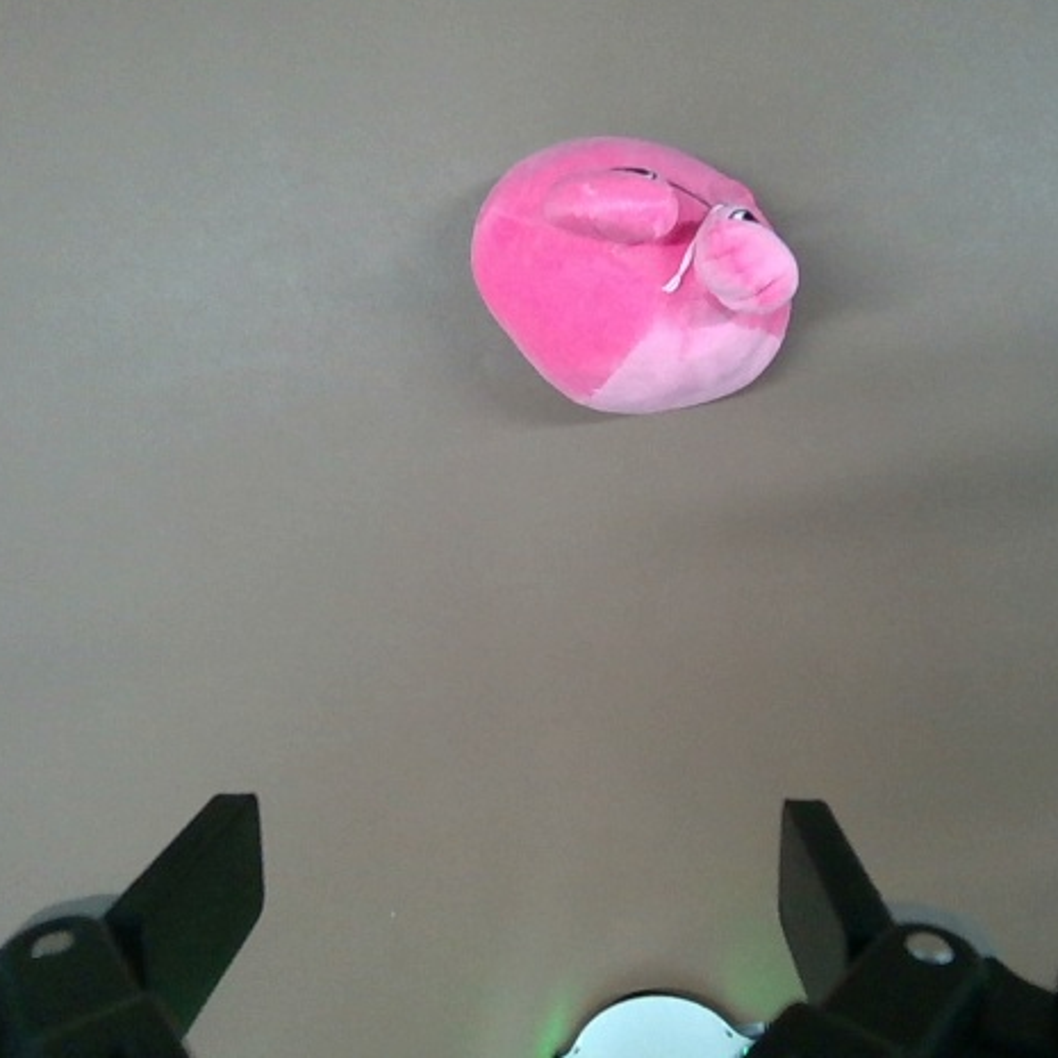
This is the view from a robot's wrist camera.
(1) What does the pink toy measure across? Tell me briefly.
Solution: 14.8 cm, roughly.
(2) What depth would a depth sensor at the camera report for the pink toy? Answer in a sentence.
Solution: It's about 43.2 cm away.
